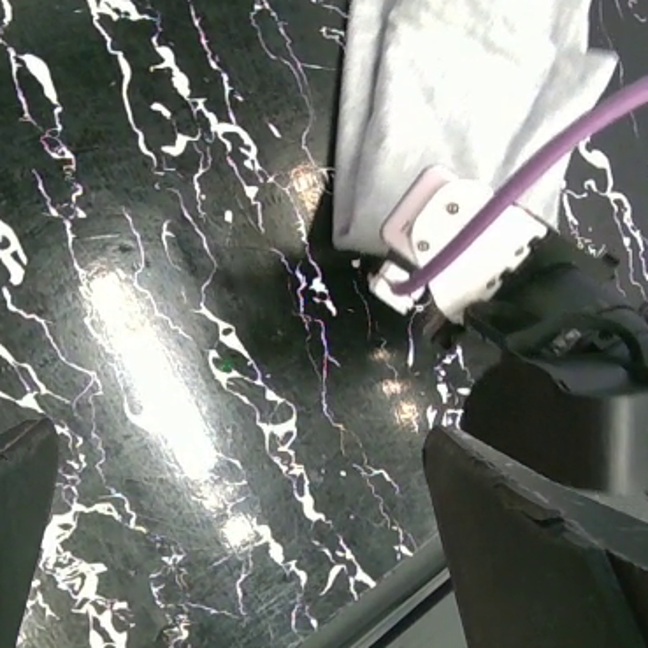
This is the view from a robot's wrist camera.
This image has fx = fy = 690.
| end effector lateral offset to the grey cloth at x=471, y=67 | right by 14.4 centimeters |
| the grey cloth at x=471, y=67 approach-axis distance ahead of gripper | 35.0 centimeters |
